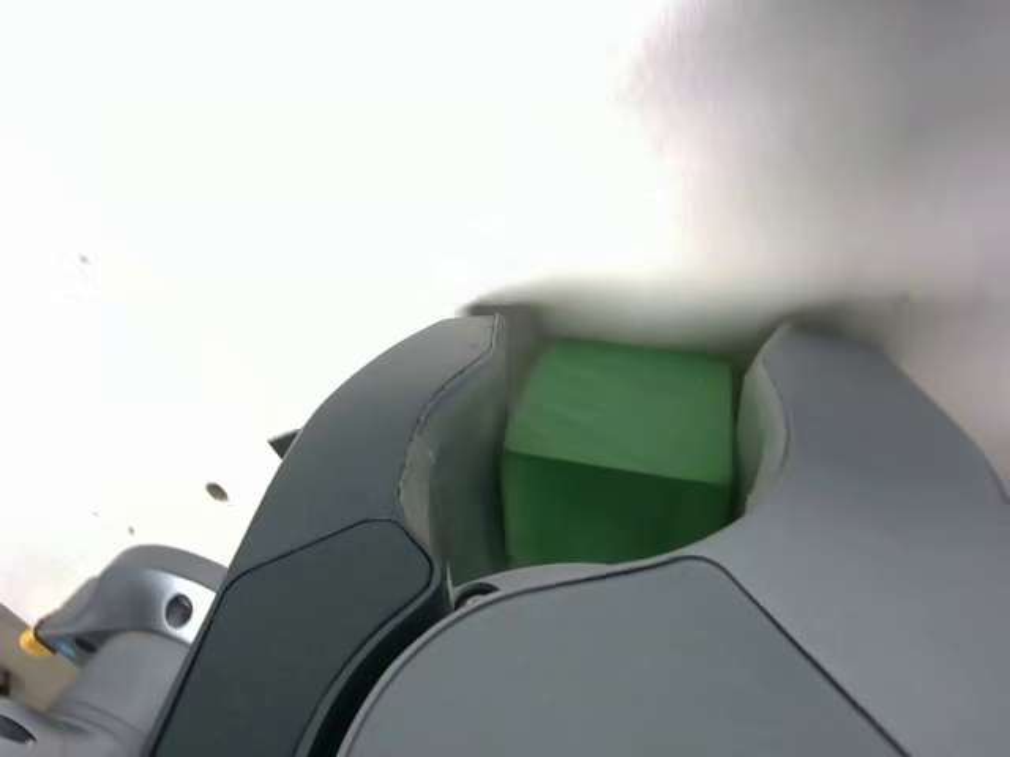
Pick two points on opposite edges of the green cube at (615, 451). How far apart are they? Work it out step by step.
Real size ≈ 3.9 cm
Edges: (503, 455), (733, 447)
Size in pixels = √((733 − 503)² + (455 − 447)²) = 230 px
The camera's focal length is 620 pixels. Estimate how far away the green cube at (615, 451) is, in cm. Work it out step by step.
Distance = focal length × real size / size in pixels = 620 × 3.9 / 230 = 10.5 cm
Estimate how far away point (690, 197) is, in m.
0.11
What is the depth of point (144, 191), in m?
0.15
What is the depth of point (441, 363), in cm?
10.1
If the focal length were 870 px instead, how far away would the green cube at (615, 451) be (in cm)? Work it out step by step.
Distance = focal length × real size / size in pixels = 870 × 3.9 / 230 = 14.8 cm
